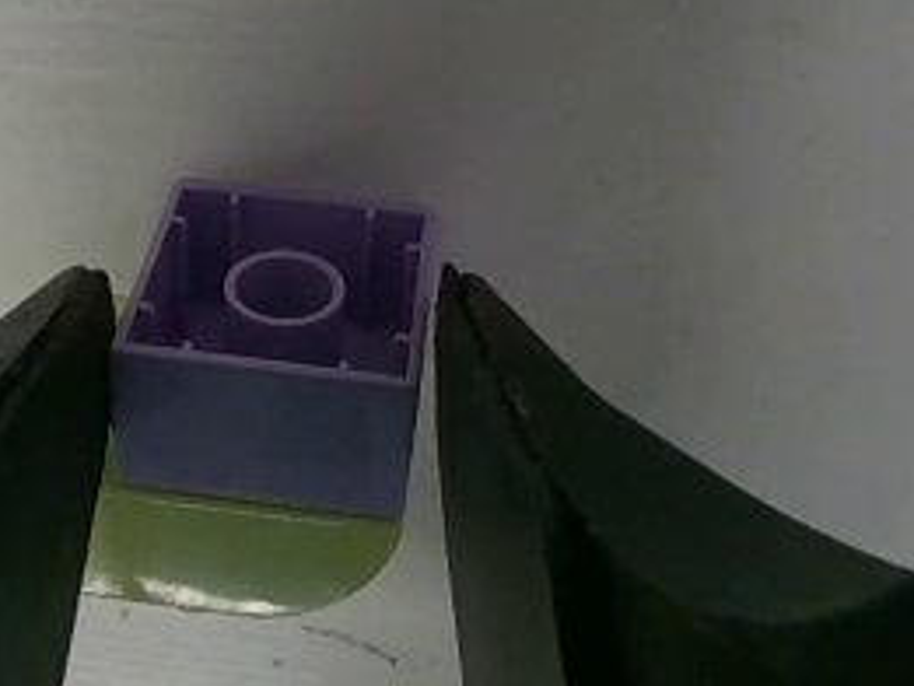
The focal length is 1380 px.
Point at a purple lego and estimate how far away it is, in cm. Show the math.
Location: (271, 337)
Edges: (119, 328), (418, 365)
Apparent size = sqrt((418 - 119)**2 + (365 - 328)**2) = 301 px
Actual size ~ 3.1 cm
Depth = focal length * actual size / apparent size = 1380 * 3.1 / 301 = 14.2 cm
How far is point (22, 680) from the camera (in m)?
0.107
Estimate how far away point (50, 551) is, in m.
0.116
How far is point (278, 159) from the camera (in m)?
0.162
